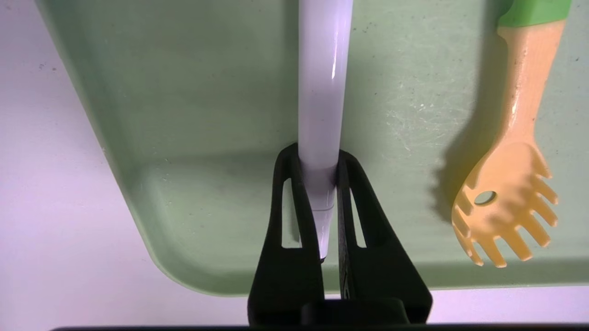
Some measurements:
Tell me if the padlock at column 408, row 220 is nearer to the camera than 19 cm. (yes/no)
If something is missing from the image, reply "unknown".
unknown

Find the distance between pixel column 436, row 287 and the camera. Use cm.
15.7

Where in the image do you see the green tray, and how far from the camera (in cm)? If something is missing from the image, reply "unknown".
column 198, row 138, 12.0 cm

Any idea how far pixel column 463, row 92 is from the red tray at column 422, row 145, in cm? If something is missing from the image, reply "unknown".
unknown

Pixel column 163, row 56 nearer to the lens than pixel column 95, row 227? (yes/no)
Yes.

